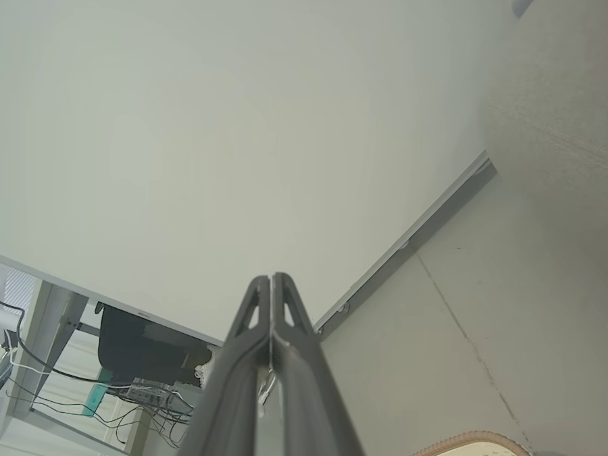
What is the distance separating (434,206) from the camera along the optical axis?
2.520 ft

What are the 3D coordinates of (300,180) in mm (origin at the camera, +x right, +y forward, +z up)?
(-9, 696, 96)

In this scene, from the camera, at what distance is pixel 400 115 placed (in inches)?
25.94

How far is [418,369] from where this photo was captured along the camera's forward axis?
0.674 meters

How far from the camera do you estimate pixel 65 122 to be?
57.4cm

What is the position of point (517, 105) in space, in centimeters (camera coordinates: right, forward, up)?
(19.0, 32.2, 10.9)

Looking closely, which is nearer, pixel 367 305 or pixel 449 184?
pixel 449 184

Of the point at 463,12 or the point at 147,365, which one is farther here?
the point at 147,365

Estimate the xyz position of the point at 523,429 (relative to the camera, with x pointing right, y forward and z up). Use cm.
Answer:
(31.8, 48.1, -29.3)

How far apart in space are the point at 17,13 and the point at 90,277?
0.531m

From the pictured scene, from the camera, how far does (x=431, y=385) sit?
2.080 ft

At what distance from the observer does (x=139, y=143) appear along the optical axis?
2.010 feet

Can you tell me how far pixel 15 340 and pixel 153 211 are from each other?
0.860m

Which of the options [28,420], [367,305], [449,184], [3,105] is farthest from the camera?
[28,420]

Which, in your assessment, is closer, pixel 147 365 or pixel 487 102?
pixel 487 102

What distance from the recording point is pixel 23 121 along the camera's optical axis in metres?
0.561

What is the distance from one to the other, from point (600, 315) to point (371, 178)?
42.4 centimetres

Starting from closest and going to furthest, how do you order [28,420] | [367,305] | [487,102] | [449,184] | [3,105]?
[487,102] → [3,105] → [449,184] → [367,305] → [28,420]

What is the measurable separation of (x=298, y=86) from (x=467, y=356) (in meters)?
0.568

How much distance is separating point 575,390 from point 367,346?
1.411ft

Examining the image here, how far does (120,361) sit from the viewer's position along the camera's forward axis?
4.115ft

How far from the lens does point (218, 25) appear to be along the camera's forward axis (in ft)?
1.787

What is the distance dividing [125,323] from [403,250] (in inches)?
47.26
